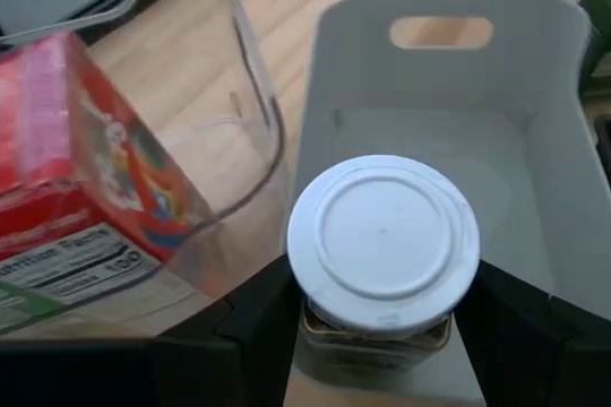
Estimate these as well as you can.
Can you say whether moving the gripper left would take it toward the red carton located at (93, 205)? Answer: Yes.
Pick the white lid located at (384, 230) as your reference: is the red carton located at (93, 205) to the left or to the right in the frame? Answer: Left.
